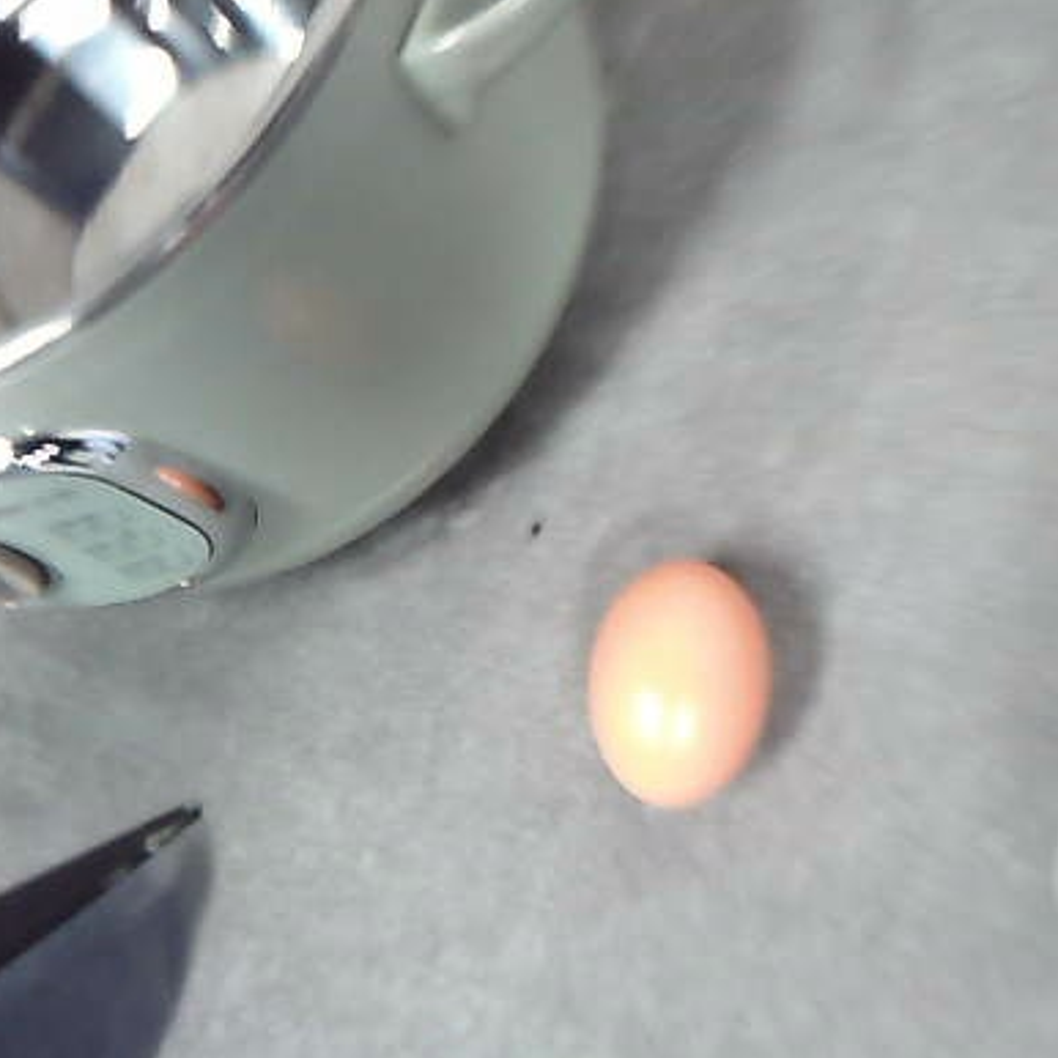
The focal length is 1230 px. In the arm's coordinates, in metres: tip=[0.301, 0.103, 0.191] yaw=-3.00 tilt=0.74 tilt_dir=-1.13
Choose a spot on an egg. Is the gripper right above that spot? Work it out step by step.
Egg: at (681, 678)
Where the gripper would land: (843, 944)
Error right in the image ≈ -0.030 m
Error up in the image ≈ 0.056 m
Image right, in the arm's axes = (cos(yaw), sin(yaw)) = (cos(-3.00), sin(-3.00)) = (-0.990, -0.141)
Image up, in the arm's axes = (-sin(yaw), cos(yaw)) = (0.141, -0.990)
Move = error right × image right + error up × image up = -0.030 × (-0.990, -0.141) + 0.056 × (0.141, -0.990) = (0.038, -0.051) m
New position = tip + move = (0.301, 0.103) + (0.038, -0.051) = (0.339, 0.052) m
Length of the move = √(0.038² + (-0.051)²) = 0.064 m
Lined up (within 0.02 m)? 0.064 ≥ 0.02, so no
